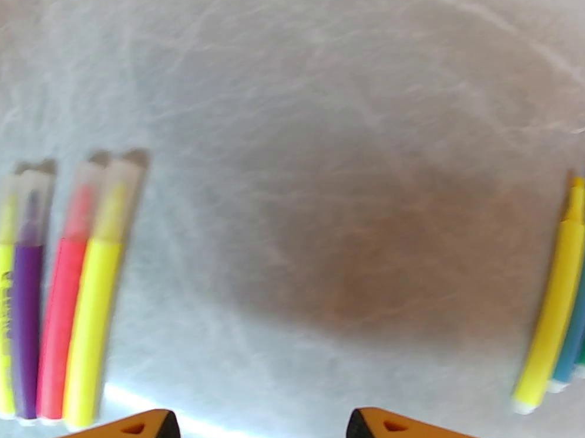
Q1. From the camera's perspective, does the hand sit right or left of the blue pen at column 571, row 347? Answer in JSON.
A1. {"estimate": "left"}

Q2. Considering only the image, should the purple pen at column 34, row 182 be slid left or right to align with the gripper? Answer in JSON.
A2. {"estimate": "right"}

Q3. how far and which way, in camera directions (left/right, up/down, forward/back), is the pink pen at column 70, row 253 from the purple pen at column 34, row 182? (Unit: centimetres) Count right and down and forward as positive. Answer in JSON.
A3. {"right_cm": 2.7, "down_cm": 3.4, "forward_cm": -1.1}

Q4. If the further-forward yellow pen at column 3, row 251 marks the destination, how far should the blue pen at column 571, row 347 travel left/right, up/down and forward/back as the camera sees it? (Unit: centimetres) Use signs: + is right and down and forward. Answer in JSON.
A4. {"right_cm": -28.2, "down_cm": -4.8, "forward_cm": 3.0}

